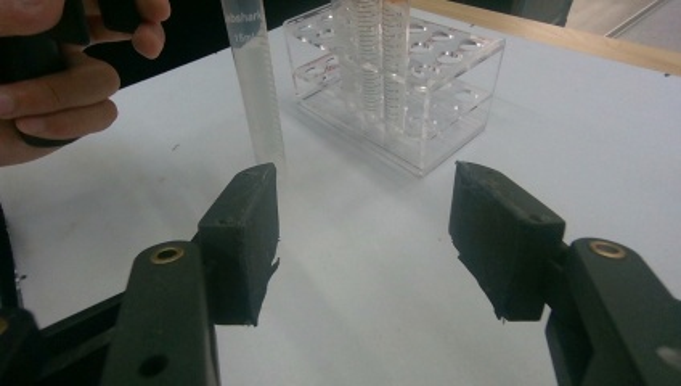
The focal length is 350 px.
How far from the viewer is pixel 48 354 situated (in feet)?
0.200

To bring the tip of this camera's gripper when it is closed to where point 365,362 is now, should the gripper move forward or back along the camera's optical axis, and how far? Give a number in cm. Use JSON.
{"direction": "forward", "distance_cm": 5.6}

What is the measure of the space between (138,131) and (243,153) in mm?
119

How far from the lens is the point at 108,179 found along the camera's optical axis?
0.930 ft

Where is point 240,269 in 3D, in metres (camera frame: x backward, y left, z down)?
(-0.074, 0.021, 0.016)

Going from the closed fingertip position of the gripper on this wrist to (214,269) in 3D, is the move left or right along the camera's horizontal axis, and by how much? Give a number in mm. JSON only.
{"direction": "left", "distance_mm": 36}

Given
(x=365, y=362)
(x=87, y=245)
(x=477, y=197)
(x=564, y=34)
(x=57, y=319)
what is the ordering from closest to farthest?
(x=477, y=197), (x=365, y=362), (x=57, y=319), (x=87, y=245), (x=564, y=34)

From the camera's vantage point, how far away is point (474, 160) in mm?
259

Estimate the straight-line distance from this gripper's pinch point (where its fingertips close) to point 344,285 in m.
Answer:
0.098

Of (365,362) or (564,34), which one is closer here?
(365,362)

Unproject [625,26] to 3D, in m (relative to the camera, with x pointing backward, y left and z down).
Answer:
(-1.856, -1.527, -0.889)

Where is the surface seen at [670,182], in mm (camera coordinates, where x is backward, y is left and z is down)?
(-227, -216, -7)

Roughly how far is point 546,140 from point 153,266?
0.284 metres

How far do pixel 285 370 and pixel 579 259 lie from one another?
0.477ft

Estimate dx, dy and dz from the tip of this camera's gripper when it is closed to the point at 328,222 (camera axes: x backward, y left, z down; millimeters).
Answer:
(-118, 17, 13)

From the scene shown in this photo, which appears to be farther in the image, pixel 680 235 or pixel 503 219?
pixel 680 235

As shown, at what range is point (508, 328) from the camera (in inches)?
6.82

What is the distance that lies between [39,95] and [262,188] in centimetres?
13.8

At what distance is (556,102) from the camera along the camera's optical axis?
299mm

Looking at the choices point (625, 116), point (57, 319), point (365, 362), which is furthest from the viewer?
point (625, 116)

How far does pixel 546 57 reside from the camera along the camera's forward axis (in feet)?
1.154

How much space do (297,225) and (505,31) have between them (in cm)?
39.2

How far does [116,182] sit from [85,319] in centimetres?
25.5

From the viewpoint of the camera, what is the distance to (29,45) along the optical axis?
152mm

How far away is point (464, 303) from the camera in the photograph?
18.4 centimetres

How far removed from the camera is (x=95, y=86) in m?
0.169

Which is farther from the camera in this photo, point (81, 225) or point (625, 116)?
point (625, 116)
